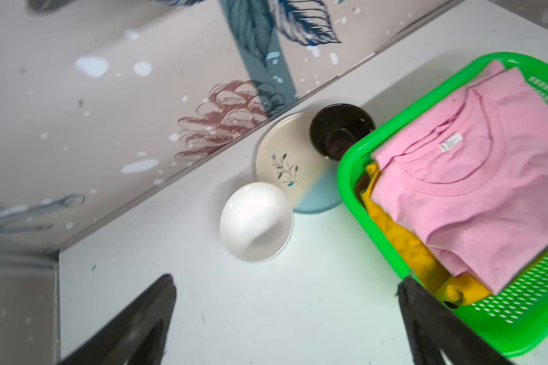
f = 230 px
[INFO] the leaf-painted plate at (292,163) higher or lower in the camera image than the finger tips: higher
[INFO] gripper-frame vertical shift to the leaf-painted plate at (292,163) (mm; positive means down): 128
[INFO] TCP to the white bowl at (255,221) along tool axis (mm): 246
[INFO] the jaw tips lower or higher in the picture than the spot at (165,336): higher
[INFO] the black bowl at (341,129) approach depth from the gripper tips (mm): 348
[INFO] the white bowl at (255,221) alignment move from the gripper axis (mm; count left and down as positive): [60, 187]
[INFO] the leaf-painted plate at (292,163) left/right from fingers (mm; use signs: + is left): -5
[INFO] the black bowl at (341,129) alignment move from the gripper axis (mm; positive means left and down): [-98, 68]
